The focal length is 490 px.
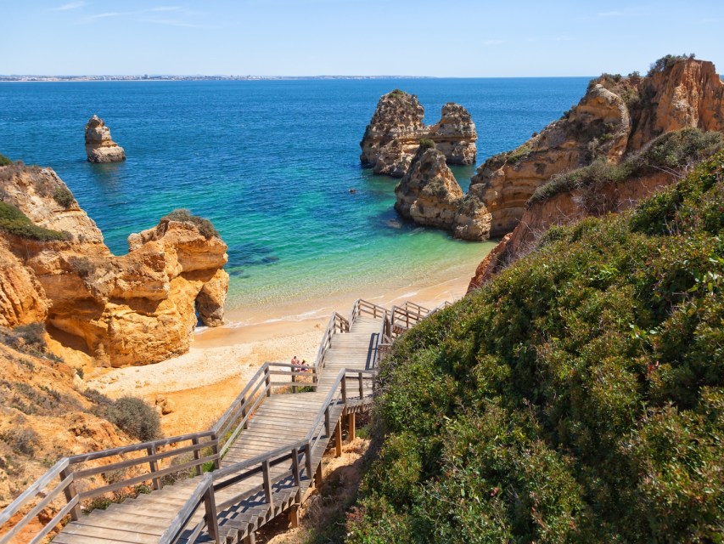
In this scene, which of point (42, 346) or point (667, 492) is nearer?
point (667, 492)

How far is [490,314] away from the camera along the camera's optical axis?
8.60 metres

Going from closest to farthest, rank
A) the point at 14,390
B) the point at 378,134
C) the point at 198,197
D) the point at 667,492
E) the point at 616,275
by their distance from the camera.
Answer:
1. the point at 667,492
2. the point at 616,275
3. the point at 14,390
4. the point at 198,197
5. the point at 378,134

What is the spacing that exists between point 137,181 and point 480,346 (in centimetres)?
5899

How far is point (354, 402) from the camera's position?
39.6 feet

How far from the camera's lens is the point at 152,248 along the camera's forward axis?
21208 millimetres

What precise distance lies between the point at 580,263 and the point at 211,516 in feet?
22.6

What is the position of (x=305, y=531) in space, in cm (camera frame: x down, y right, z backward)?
(466, -102, -889)

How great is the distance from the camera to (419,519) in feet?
20.1

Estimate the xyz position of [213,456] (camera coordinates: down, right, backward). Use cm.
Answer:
(354, -285, -958)

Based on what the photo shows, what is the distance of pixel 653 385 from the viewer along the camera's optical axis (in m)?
5.36

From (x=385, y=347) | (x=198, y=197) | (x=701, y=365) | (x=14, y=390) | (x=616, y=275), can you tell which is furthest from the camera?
(x=198, y=197)

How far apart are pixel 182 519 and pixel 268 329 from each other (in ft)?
64.6

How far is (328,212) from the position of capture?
155ft

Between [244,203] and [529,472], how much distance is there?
46777 mm

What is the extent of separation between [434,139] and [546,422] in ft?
210

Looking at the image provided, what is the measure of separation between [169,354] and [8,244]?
24.5ft

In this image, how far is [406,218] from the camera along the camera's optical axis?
43.9 metres

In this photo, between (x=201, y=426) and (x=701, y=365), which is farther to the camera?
(x=201, y=426)

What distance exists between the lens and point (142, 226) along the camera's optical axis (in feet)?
134

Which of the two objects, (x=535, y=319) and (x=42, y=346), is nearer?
(x=535, y=319)

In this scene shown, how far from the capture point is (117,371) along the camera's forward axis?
20.3m

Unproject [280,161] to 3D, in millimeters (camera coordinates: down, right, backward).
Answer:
(-16207, -11865, -72409)
